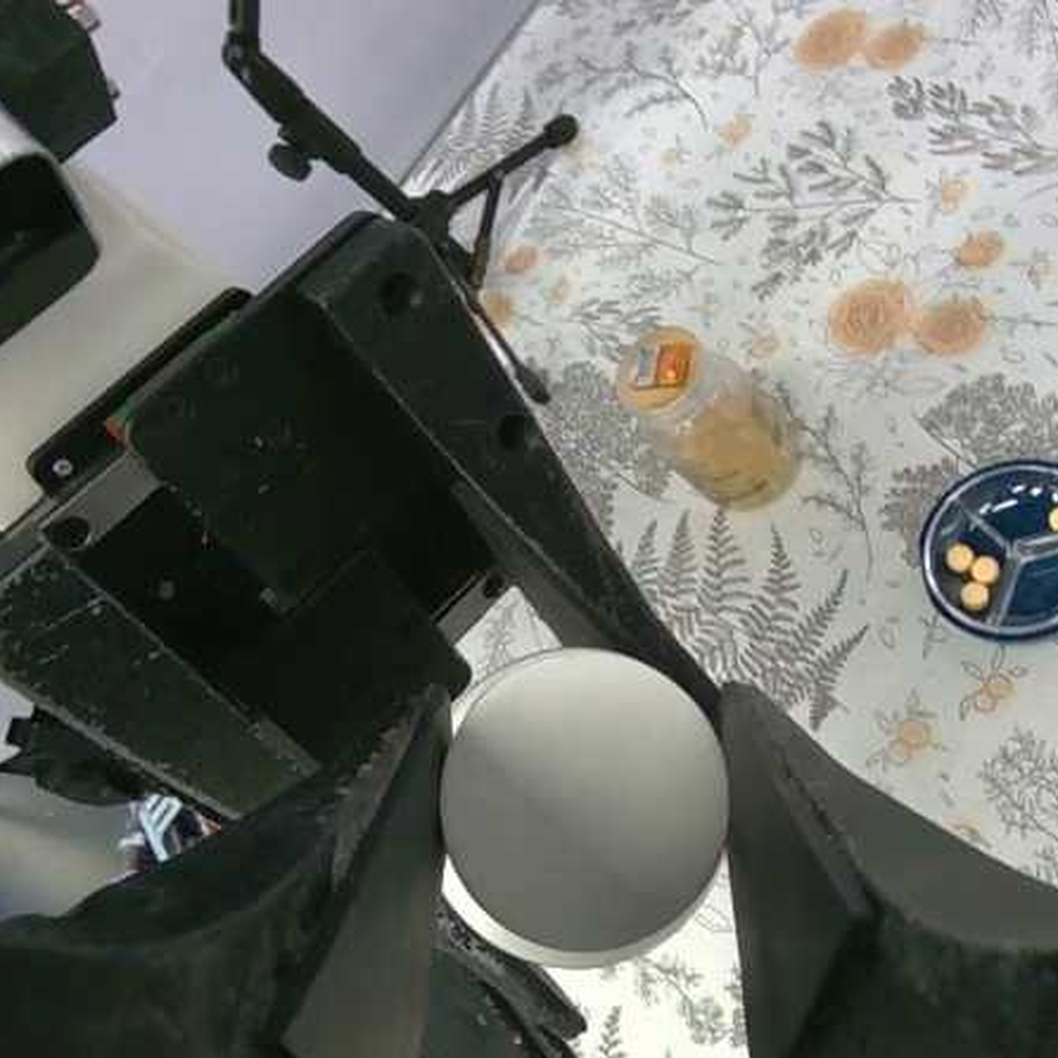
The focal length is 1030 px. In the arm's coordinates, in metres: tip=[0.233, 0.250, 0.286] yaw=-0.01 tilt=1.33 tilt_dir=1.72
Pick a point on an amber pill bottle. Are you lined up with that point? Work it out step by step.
Amber pill bottle: pixel (710, 423)
Where the gripper would land if it went straight down: (585, 707)
Offset right in the image: about -0.072 m (measured parallel to the ground, though from here the point appears right of the landing spot)
Offset up in the image: about 0.182 m
Image right, in the arm's axes = (cos(yaw), sin(yaw)) = (cos(-0.01), sin(-0.01)) = (1.000, -0.010)
Image up, in the arm's axes = (-sin(yaw), cos(yaw)) = (0.010, 1.000)
Move = offset right * image right + offset up * image up = -0.072 * (1.000, -0.010) + 0.182 * (0.010, 1.000) = (-0.070, 0.183) m
Goal = tip + move = (0.233, 0.250) + (-0.070, 0.183) = (0.163, 0.433) m
Distance to move = sqrt((-0.070)^2 + 0.183^2) = 0.196 m
Lined up (within 0.02 m)? 0.196 >= 0.02, so no
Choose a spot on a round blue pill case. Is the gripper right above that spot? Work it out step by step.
Round blue pill case: pixel (1014, 553)
Where the gripper would land if it went straight down: (585, 707)
Offset right in the image: about 0.024 m
Offset up in the image: about 0.124 m
Image right, in the arm's axes = (cos(yaw), sin(yaw)) = (cos(-0.01), sin(-0.01)) = (1.000, -0.010)
Image up, in the arm's axes = (-sin(yaw), cos(yaw)) = (0.010, 1.000)
Move = offset right * image right + offset up * image up = 0.024 * (1.000, -0.010) + 0.124 * (0.010, 1.000) = (0.025, 0.124) m
Goal = tip + move = (0.233, 0.250) + (0.025, 0.124) = (0.258, 0.374) m
Distance to move = sqrt(0.025^2 + 0.124^2) = 0.126 m
Lined up (within 0.02 m)? 0.126 >= 0.02, so no
